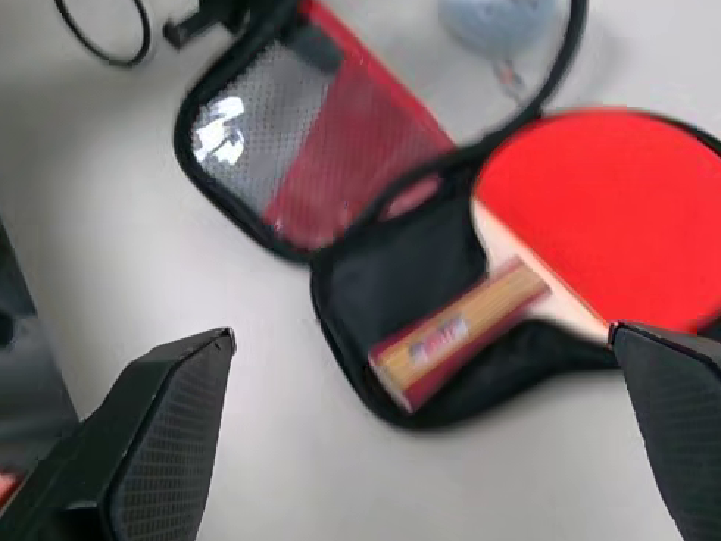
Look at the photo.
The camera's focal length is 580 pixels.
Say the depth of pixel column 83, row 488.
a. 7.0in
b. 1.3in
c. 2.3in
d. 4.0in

c

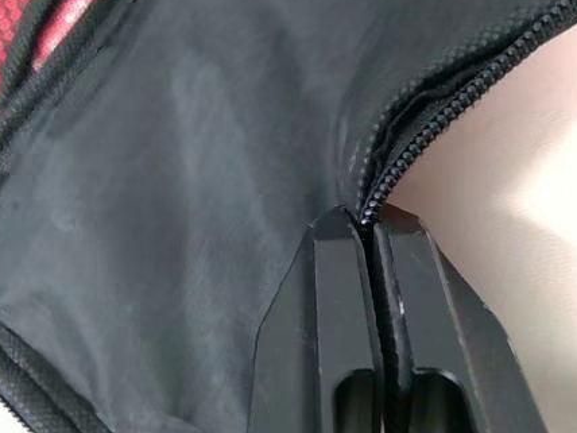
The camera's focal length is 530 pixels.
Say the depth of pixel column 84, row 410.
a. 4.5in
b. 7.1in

a

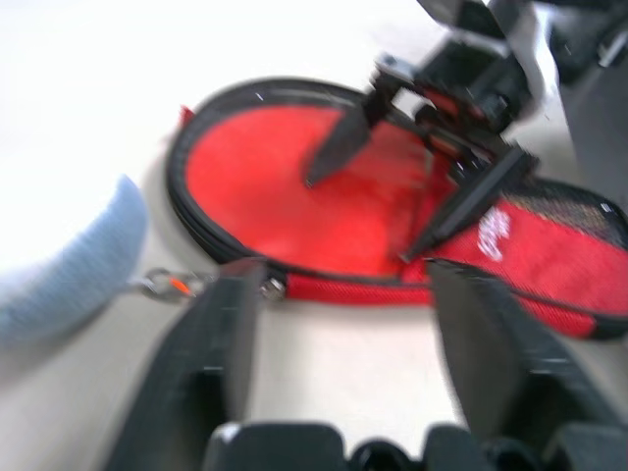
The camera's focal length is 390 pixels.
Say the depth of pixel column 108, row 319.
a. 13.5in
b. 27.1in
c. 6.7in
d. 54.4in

c

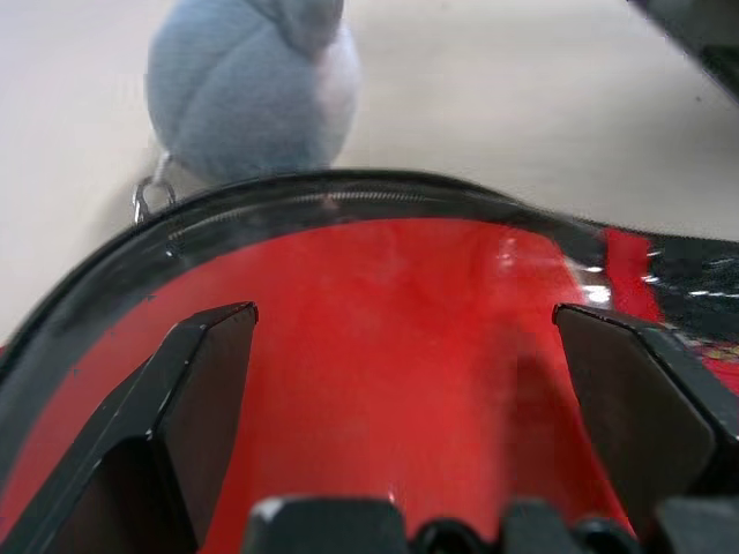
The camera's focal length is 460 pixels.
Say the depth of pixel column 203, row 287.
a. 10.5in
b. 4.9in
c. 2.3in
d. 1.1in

b

